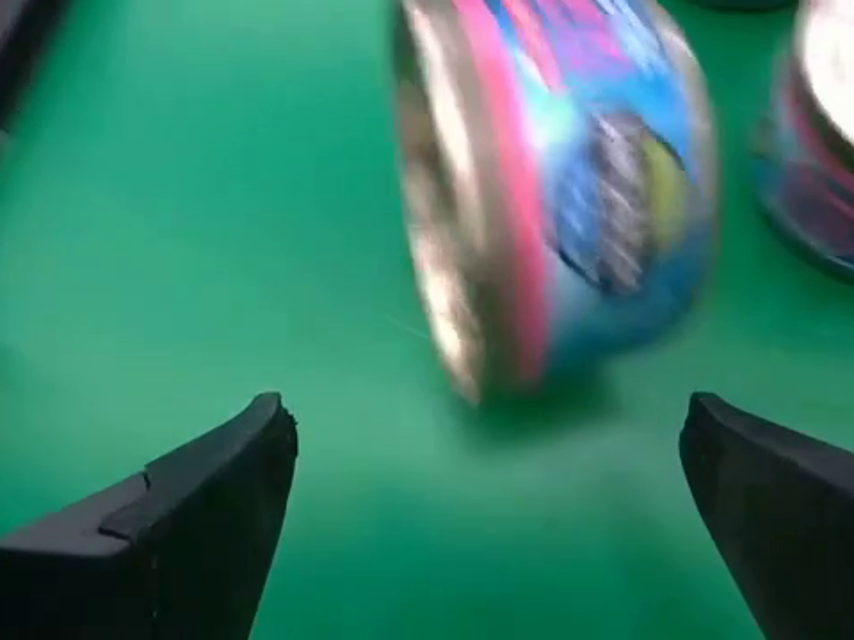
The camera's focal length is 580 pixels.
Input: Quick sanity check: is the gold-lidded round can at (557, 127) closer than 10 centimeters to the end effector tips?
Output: Yes.
